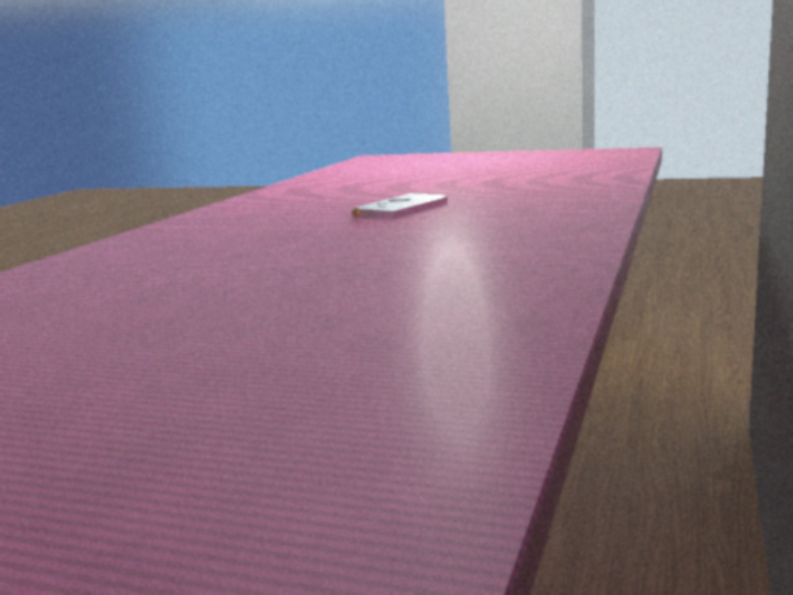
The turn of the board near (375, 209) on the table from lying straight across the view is 51 degrees.
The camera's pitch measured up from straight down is 74 degrees.
